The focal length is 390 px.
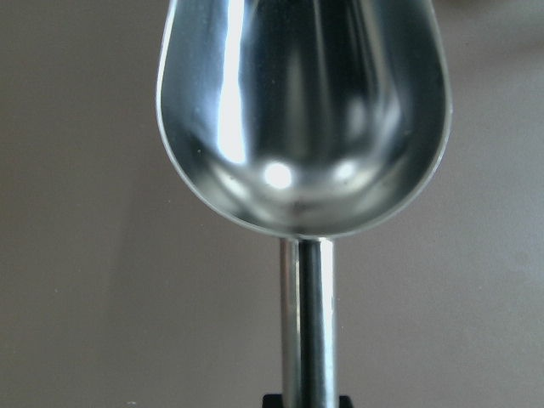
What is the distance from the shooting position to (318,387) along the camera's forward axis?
103mm

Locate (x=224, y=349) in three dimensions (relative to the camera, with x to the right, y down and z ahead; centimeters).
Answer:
(-3.4, 10.3, 27.6)

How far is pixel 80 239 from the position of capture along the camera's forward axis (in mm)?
269

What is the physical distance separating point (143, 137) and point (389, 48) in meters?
0.199

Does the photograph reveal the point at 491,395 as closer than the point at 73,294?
No

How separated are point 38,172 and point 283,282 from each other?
0.232 m

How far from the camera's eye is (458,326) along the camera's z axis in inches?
11.73

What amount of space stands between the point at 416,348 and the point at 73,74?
1.040 feet

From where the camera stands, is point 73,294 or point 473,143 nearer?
point 73,294

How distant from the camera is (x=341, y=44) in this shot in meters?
0.126

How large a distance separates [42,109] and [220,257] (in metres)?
0.161

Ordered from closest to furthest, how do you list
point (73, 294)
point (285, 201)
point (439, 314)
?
point (285, 201)
point (73, 294)
point (439, 314)

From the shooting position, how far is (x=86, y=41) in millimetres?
278

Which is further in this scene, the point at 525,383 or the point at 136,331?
the point at 525,383

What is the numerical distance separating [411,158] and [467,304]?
0.221 m

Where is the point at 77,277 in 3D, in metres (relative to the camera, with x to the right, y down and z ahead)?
(-0.133, 0.051, 0.267)

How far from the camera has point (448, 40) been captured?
0.310m

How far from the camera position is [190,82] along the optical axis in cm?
12.5

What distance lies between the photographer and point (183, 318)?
274 mm

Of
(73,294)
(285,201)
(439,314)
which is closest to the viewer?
(285,201)

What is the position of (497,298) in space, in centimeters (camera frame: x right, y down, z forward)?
(17.4, 7.4, 30.3)

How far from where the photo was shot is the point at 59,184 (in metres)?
0.269

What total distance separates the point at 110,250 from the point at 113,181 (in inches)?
1.88
